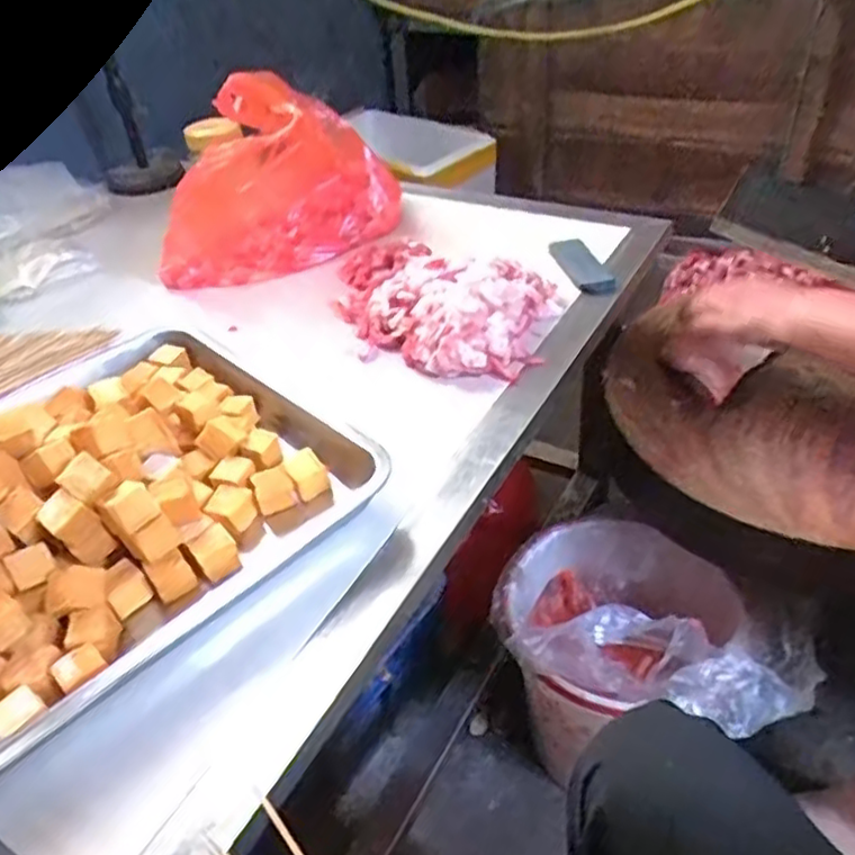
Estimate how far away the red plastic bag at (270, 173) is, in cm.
78.3
